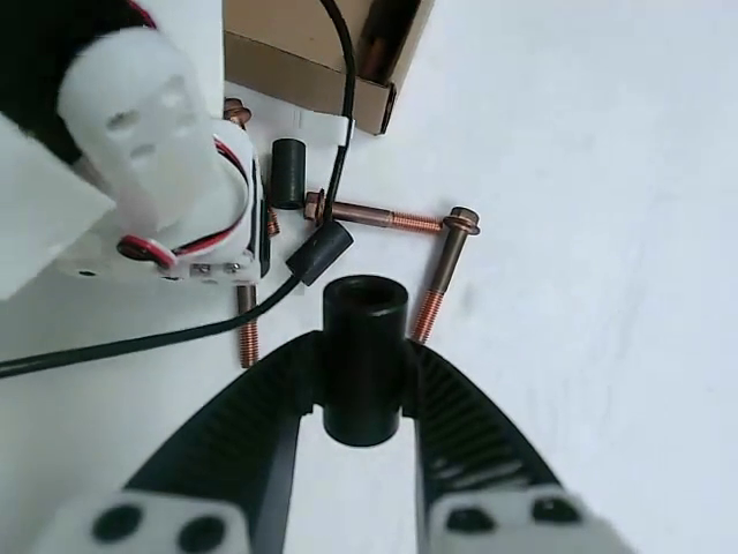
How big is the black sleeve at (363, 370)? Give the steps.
True size ≈ 4.2 cm
Opposite edges: (362, 447), (366, 275)
Apparent size = sqrt((366 - 362)^2 + (447 - 275)^2) = 172 px
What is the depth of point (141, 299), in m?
0.264
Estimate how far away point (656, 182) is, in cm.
29.0
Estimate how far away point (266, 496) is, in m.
0.082
